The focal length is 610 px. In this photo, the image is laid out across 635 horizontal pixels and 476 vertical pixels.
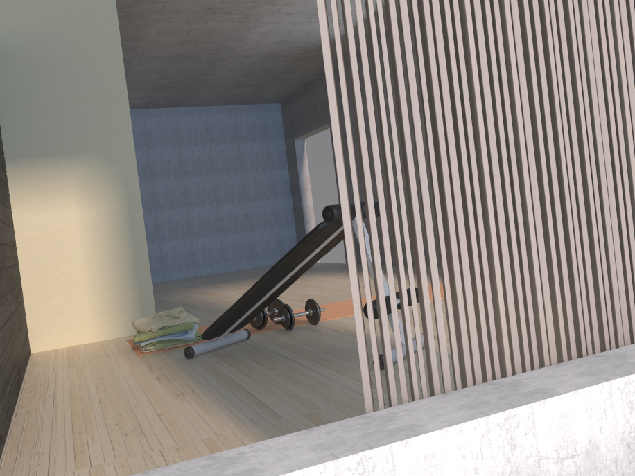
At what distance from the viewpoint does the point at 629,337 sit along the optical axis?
166 centimetres

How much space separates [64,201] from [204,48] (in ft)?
10.5

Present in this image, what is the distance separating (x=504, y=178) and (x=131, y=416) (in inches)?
68.9

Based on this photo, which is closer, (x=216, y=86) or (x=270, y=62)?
(x=270, y=62)

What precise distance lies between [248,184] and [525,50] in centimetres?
898

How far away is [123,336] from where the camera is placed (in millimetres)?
4535

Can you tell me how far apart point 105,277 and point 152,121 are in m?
5.82

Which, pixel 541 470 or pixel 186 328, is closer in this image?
pixel 541 470

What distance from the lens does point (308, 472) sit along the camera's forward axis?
1.08m

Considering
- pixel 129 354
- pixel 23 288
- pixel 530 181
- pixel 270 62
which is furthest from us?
pixel 270 62

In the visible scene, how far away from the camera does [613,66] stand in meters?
1.66

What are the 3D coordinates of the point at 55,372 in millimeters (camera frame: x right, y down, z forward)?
(-1505, 771, 3519)

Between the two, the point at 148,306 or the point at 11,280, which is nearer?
the point at 11,280

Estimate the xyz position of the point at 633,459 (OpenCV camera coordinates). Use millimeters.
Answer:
(703, 493, 1376)

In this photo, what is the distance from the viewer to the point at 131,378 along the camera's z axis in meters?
3.12

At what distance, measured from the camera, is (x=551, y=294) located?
5.27ft

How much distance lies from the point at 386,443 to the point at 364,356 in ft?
0.80

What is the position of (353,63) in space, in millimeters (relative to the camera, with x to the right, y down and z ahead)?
(80, -386, 1359)

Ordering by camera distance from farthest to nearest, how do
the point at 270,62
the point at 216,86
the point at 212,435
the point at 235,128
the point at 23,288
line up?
the point at 235,128
the point at 216,86
the point at 270,62
the point at 23,288
the point at 212,435

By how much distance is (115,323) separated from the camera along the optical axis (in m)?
4.52

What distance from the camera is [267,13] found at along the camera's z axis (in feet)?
19.9

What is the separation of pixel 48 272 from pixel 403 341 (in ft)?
9.03

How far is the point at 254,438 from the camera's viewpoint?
2.02 m
